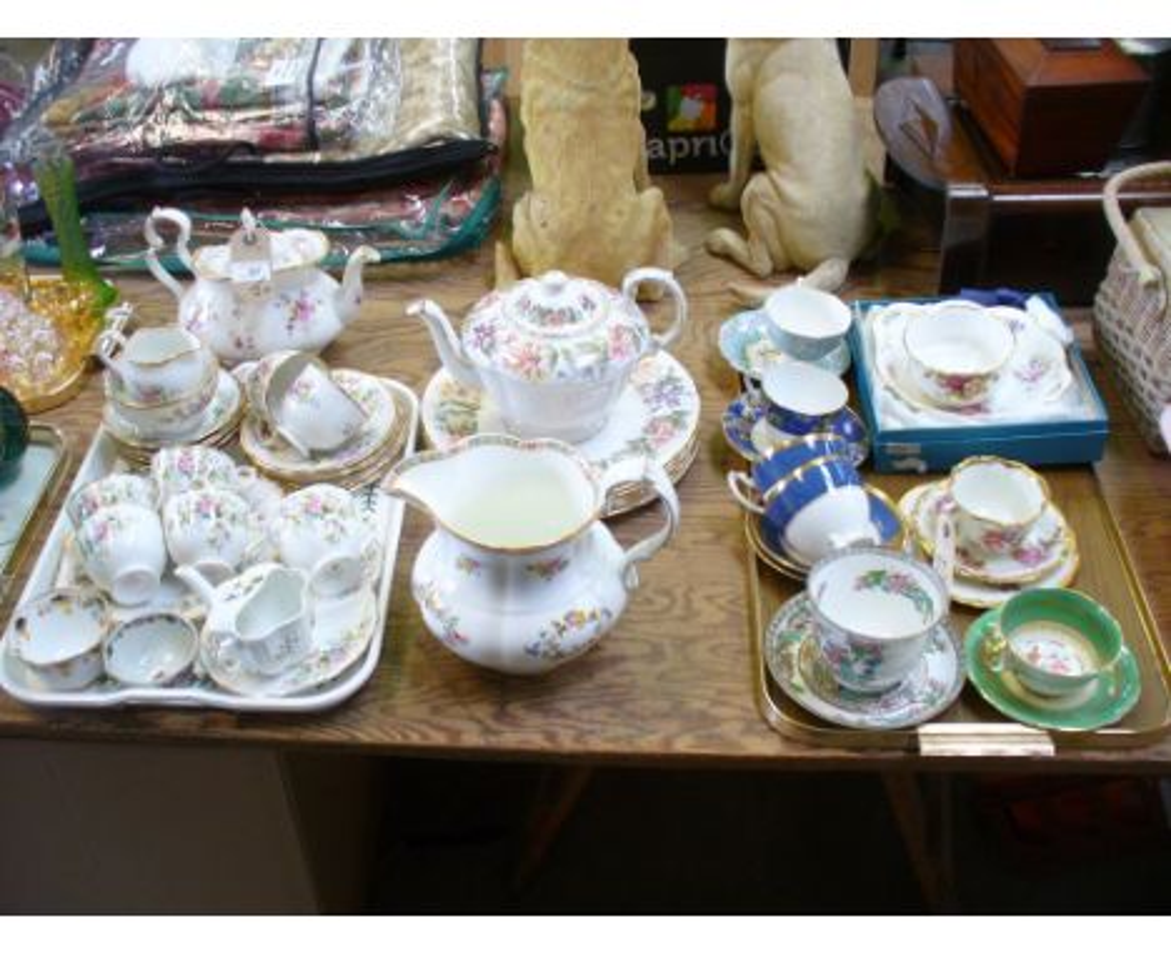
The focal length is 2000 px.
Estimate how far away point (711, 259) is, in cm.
215.6
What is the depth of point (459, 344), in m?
1.83
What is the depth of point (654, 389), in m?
1.92
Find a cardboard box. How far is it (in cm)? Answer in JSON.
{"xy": [977, 436], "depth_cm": 183.5}
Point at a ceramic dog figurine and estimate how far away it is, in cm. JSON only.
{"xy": [796, 166], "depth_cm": 206.7}
